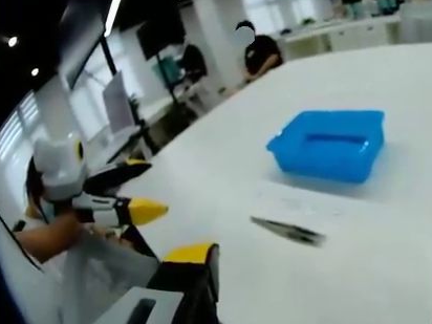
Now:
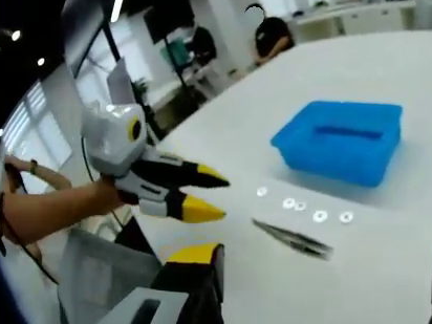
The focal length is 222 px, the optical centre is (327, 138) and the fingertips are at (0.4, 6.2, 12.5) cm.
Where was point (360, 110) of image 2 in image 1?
[347, 118]
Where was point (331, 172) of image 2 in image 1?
[322, 172]
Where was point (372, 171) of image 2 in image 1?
[359, 170]
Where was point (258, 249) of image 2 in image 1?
[256, 242]
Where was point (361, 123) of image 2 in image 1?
[348, 129]
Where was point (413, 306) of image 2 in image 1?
[408, 294]
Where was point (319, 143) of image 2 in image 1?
[309, 148]
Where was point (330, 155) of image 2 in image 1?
[321, 155]
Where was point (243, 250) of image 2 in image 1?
[242, 243]
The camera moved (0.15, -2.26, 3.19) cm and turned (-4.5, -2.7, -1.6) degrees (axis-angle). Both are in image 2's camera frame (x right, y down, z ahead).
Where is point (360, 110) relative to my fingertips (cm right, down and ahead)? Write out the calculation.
Same point in image 1: (347, 118)
Lens distortion: small
Corrected for the turn = (347, 118) rotated by (4.5, 2.7, 1.6) degrees = (359, 101)
Disparity in y = 101 - 110 = -9 px, too small to triangulate
Estimated depth ≈ 35.6 cm
Right of the camera = (x - centre x) · depth / focal length = (360 - 327) · 35.6 / 222 = 5.3 cm
Down from the camera = (y - centre y) · depth / focal length = (110 - 138) · 35.6 / 222 = -4.5 cm
From the fingertips = (right, down, depth) - fingertips = (5.3, -4.5, 35.6) - (0.4, 6.2, 12.5) = (4.9, -10.7, 23.1) cm
Is that point where the fingertips would close? no
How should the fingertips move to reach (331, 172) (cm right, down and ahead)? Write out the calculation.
Same point in image 1: (322, 172)
Lens distortion: small
Corrected for the turn = (322, 172) rotated by (4.5, 2.7, 1.6) degrees = (332, 154)
Disparity in y = 154 - 172 = -18 px
Pixels from centre = 154 - 138 = 16 px
Depth = (focal length · move down - pixels from centre · move ahead) / disparity = (222 · (-2.26) - 16 · 3.19) / (-18) = (-501.72 - 51.04) / (-18) = -552.76 / (-18) = 30.7 cm
Right of the camera = (x - centre x) · depth / focal length = (331 - 327) · 30.7 / 222 = 0.6 cm
Down from the camera = (y - centre y) · depth / focal length = (172 - 138) · 30.7 / 222 = 4.7 cm
From the fingertips = (right, down, depth) - fingertips = (0.6, 4.7, 30.7) - (0.4, 6.2, 12.5) = (0.2, -1.5, 18.2) cm
Is that point where the fingertips would close? no
